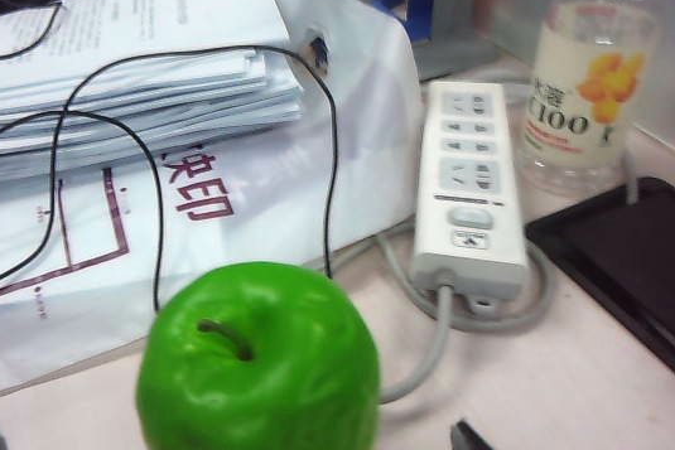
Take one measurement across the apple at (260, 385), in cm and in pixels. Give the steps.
True size ≈ 7.5 cm
Endpoints: (136, 385), (379, 385)
Size in the image = 379 - 136 = 243 px
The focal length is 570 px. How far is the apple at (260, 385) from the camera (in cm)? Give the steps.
Distance = focal length · true size / size in the image = 570 · 7.5 / 243 = 17.6 cm
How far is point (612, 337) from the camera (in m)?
0.306
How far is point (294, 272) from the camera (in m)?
0.192
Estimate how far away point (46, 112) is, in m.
0.368
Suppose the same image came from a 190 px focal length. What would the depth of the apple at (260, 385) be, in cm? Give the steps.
Distance = focal length · true size / size in the image = 190 · 7.5 / 243 = 5.9 cm
